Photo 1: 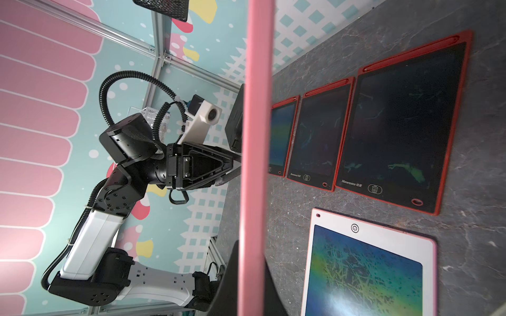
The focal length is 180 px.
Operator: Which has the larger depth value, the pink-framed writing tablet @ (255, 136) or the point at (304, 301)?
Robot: the point at (304, 301)
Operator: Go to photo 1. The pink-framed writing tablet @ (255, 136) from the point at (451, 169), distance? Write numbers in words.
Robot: two hundred ninety-three millimetres
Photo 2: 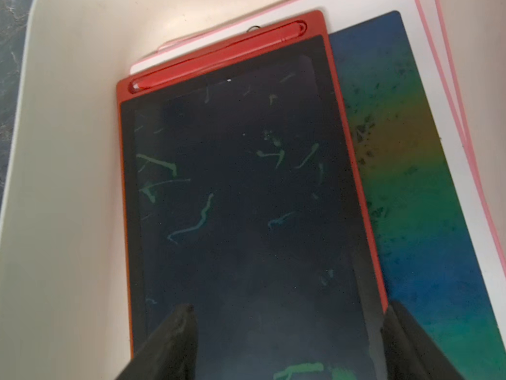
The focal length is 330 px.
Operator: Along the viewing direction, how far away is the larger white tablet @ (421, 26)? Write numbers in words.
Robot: one hundred fifty-six millimetres
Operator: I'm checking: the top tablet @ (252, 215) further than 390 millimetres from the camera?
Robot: no
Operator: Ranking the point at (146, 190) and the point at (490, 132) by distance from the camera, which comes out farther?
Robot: the point at (146, 190)
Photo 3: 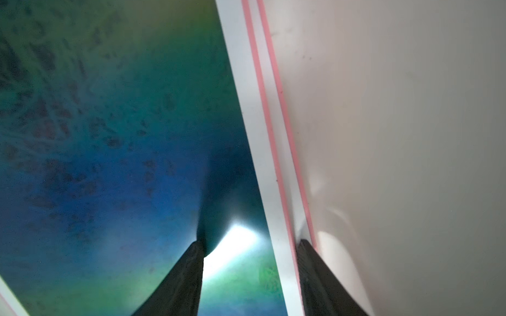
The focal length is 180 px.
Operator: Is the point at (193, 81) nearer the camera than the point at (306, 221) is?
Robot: yes
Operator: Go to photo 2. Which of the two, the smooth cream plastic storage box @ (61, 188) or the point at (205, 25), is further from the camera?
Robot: the point at (205, 25)
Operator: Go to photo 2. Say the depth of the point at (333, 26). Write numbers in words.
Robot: one hundred seventy-four millimetres
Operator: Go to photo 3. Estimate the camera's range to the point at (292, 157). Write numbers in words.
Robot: eighty-eight millimetres
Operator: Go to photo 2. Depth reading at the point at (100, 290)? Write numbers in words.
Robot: two hundred fifteen millimetres
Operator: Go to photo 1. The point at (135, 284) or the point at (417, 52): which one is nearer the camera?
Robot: the point at (417, 52)
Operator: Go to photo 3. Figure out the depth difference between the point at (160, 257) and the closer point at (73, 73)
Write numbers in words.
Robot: twenty-eight millimetres
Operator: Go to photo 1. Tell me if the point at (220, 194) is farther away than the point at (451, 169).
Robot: yes
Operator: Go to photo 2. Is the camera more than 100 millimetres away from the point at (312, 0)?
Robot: yes
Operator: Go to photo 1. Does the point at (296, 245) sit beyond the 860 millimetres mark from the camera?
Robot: no
